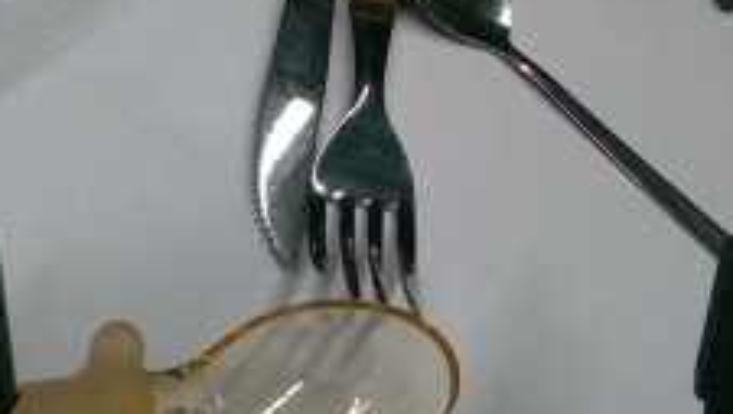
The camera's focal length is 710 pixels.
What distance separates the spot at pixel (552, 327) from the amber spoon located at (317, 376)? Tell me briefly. About 52 millimeters, straight-line.
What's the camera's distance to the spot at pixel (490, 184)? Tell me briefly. It's roughly 175 millimeters from the lens.
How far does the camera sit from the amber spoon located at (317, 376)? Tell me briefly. Close to 132 millimeters.
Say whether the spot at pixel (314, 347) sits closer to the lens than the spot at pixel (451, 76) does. yes
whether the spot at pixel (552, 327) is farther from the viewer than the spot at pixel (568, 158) no
